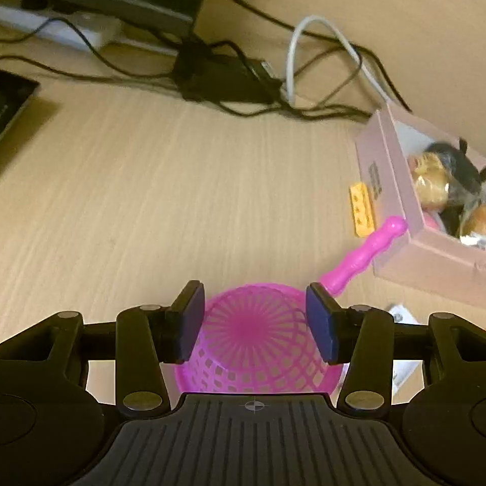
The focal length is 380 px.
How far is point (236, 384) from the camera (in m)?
0.130
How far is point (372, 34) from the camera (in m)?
0.399
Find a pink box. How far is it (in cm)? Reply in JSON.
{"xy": [427, 259], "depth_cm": 28.7}
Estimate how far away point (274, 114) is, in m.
0.414
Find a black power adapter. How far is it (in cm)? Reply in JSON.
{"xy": [205, 75], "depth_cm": 36.6}
